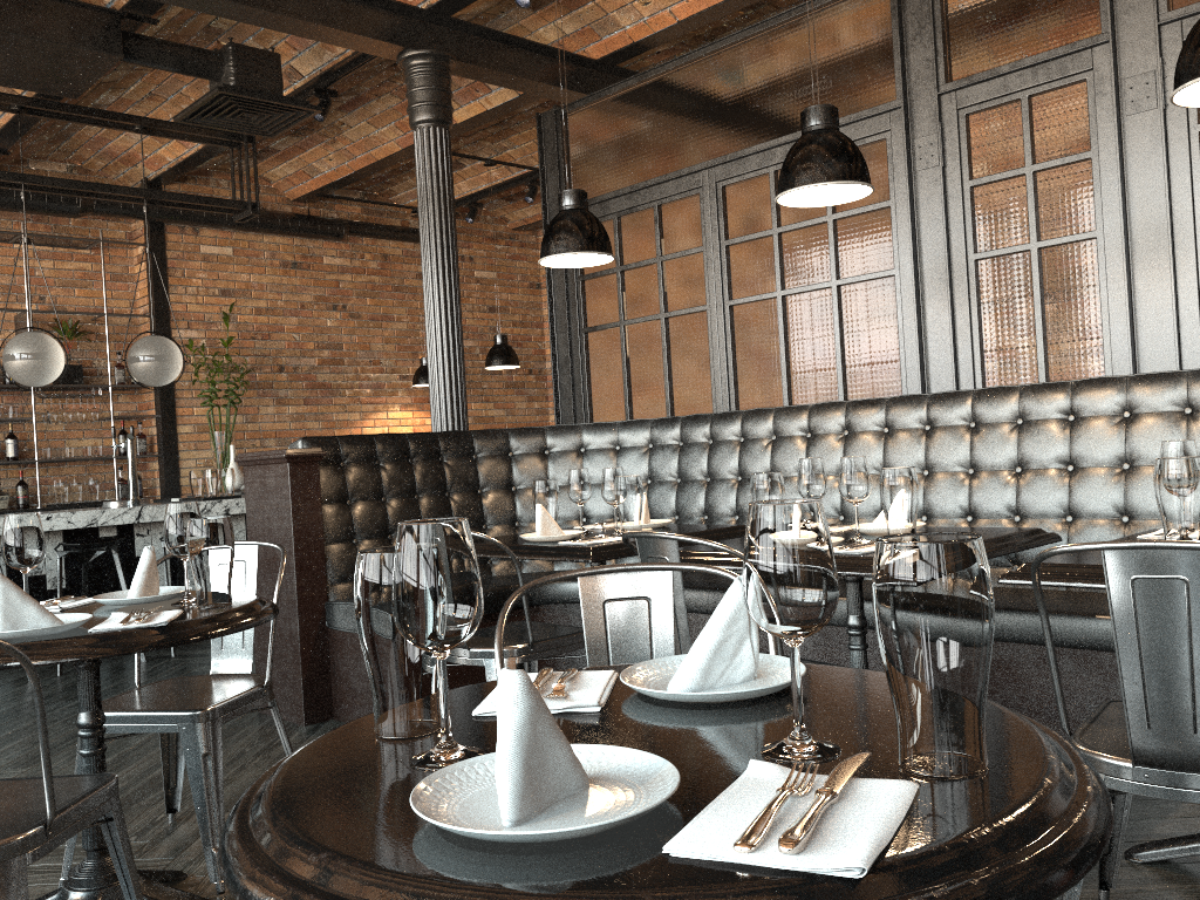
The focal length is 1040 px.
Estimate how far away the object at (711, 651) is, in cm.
130.5
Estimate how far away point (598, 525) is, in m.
4.194
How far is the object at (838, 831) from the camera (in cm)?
85.2
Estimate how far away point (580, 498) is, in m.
3.885
